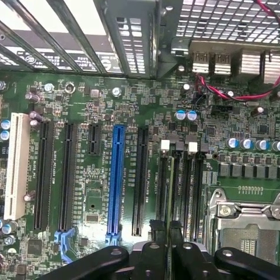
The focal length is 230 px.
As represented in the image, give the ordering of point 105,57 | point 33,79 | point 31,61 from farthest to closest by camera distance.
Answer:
point 33,79 → point 31,61 → point 105,57

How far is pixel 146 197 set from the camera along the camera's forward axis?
19.5 cm

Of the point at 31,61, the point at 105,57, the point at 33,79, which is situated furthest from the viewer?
the point at 33,79

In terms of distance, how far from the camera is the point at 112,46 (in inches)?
5.49

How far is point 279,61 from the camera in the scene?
0.541ft

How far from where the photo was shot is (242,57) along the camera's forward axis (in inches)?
6.59

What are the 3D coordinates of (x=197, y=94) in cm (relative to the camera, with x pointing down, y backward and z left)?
(-3.6, -17.9, -4.5)

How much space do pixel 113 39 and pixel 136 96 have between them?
73mm

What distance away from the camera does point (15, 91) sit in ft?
0.67

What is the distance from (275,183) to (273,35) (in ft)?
0.39

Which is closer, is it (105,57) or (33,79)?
(105,57)

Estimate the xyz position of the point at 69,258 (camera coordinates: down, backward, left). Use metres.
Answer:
(0.095, -0.185, 0.057)

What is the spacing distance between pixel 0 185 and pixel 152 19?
7.21 inches

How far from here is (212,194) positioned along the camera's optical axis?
0.19 metres

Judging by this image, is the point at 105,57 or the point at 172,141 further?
the point at 172,141

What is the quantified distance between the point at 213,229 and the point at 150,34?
0.16m

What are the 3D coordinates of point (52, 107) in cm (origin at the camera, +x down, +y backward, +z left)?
(-2.8, -20.2, 7.5)

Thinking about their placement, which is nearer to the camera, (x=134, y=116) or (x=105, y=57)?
(x=105, y=57)

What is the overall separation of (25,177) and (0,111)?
0.06m

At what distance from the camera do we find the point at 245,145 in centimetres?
18.5

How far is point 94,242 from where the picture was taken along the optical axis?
0.20m

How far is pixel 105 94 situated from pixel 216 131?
0.10m

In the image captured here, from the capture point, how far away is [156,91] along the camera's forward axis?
0.20m
